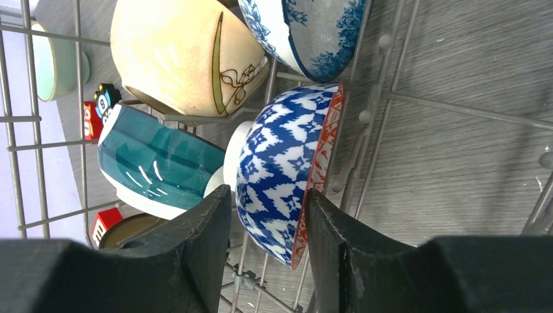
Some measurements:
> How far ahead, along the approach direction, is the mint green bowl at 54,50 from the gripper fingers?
around 303 mm
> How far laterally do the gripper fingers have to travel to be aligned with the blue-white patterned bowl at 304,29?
right: 24 mm
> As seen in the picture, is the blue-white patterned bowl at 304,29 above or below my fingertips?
above
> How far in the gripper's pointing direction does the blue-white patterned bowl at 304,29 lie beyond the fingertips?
around 103 mm
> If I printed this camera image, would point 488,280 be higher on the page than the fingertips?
no
